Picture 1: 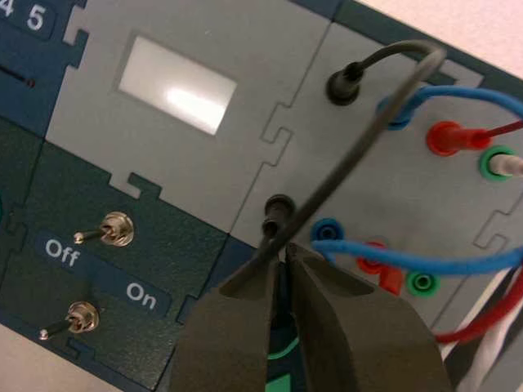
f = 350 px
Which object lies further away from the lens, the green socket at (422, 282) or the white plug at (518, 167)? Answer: green socket
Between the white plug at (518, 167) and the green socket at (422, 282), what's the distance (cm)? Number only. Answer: 6.0
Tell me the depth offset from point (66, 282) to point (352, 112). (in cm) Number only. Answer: -3.4
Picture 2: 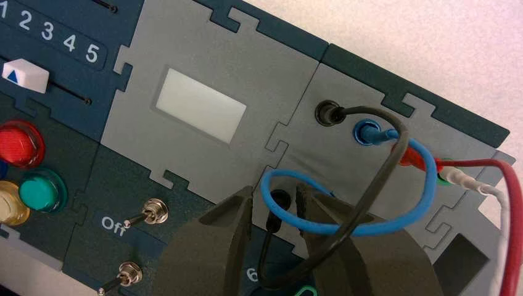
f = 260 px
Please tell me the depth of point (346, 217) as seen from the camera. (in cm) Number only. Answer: 9.7
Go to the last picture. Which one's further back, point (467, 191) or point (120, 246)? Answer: point (120, 246)
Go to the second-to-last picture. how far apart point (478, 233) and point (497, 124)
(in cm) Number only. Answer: 4.5
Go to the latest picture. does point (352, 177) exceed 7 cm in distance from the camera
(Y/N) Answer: Y
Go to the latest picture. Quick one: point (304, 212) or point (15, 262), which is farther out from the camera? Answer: point (15, 262)
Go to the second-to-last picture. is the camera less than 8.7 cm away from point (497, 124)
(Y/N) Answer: N
